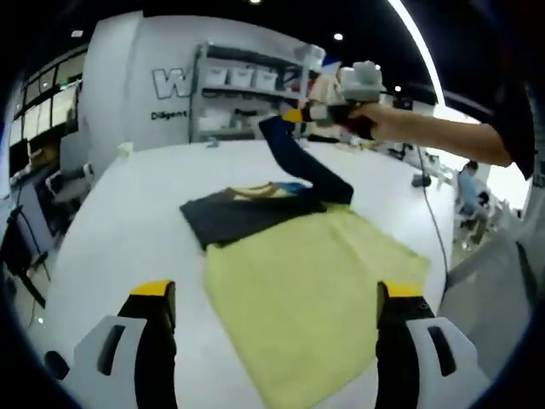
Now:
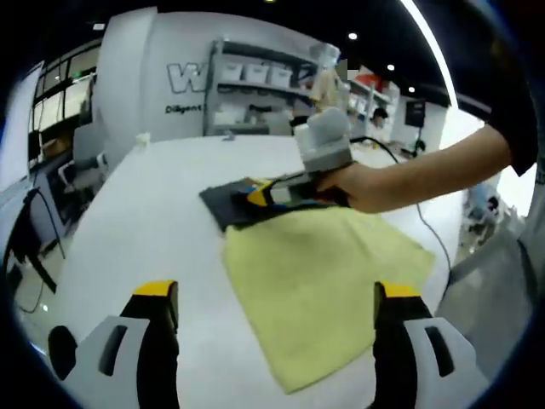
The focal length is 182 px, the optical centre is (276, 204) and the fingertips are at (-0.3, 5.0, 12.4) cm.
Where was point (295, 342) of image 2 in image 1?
[285, 367]
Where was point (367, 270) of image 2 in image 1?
[359, 282]
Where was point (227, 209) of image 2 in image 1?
[209, 224]
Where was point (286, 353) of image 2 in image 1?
[275, 379]
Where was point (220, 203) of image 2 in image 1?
[200, 217]
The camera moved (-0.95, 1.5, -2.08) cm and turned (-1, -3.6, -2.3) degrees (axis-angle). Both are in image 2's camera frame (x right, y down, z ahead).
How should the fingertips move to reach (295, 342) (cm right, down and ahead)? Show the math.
Match in image 1: (285, 367)
Lens distortion: too large to triangulate
Estimated depth ≈ 14.7 cm
Right of the camera ≈ 2.0 cm
Down from the camera ≈ 14.1 cm
Offset = (right, down, depth) − fingertips = (2.0, 14.1, 14.7) − (-0.3, 5.0, 12.4) = (2.3, 9.1, 2.3) cm
Between the fingers? no
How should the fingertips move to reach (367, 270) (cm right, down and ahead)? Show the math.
Match in image 1: (359, 282)
Lens distortion: too large to triangulate
Estimated depth ≈ 24.3 cm
Right of the camera ≈ 14.1 cm
Down from the camera ≈ 10.2 cm
Offset = (right, down, depth) − fingertips = (14.1, 10.2, 24.3) − (-0.3, 5.0, 12.4) = (14.4, 5.2, 11.9) cm
Between the fingers? no
